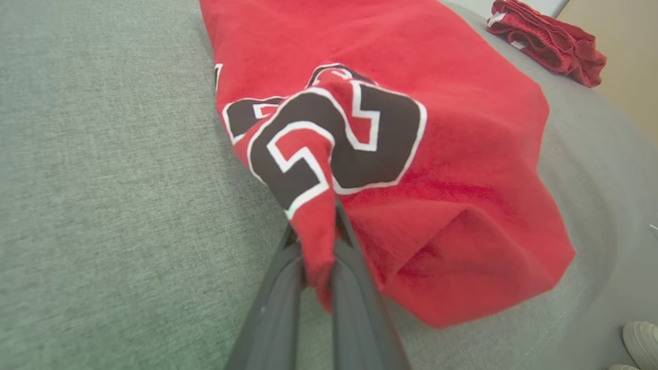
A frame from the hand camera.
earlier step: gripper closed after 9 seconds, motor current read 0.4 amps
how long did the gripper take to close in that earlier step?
9 seconds
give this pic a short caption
gripper lifting patterned cloth off a grey-green surface
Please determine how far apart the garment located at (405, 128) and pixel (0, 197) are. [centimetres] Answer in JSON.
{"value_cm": 16.1}
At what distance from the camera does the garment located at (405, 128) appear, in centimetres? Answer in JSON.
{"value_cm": 11.5}
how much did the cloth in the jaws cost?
i can't tell what it cost just from a photo.
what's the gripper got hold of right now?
it's pinching a piece of red fabric with a black and white pattern on it.
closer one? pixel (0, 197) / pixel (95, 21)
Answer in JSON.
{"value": "pixel (0, 197)"}
